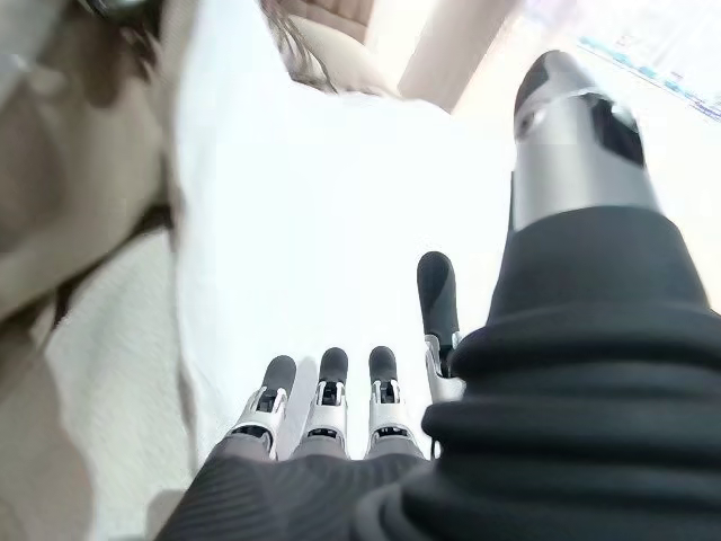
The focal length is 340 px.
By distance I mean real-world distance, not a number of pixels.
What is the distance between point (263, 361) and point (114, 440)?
0.12 meters

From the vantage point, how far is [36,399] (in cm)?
26.3

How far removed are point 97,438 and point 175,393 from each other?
2.41 inches

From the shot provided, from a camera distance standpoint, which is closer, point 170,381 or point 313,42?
point 170,381

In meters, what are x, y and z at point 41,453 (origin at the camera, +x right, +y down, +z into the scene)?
(-0.235, 0.133, 0.259)

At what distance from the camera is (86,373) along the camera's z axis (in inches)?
10.60

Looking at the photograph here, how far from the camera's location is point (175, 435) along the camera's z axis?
0.27 m

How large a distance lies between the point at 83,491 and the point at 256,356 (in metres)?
0.16

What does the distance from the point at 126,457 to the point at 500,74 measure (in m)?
3.09

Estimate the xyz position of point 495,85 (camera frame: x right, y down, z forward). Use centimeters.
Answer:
(106.6, -144.5, 261.2)

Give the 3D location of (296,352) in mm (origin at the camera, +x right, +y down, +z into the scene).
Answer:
(-47, 64, 288)

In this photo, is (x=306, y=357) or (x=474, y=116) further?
(x=474, y=116)

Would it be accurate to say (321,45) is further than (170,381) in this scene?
Yes

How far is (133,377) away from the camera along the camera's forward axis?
27.1 centimetres

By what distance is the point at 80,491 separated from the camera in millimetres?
257

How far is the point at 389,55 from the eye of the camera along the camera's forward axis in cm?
251.1

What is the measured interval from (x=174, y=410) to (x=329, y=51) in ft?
4.63

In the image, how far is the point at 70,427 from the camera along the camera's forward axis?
261 mm

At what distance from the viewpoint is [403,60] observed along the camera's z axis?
2.71 meters

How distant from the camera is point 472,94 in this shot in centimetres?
272.1

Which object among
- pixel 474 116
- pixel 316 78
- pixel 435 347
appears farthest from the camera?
pixel 474 116

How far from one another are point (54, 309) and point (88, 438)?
0.11 meters

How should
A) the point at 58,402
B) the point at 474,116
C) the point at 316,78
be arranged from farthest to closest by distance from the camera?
the point at 474,116, the point at 316,78, the point at 58,402
